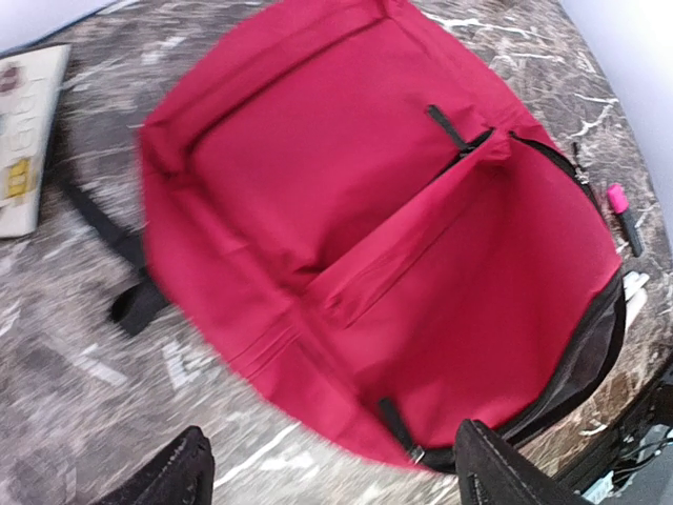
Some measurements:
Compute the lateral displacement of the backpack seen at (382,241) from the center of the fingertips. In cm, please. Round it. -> Estimate: 4 cm right.
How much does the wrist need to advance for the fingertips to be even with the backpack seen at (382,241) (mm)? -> 173 mm or so.
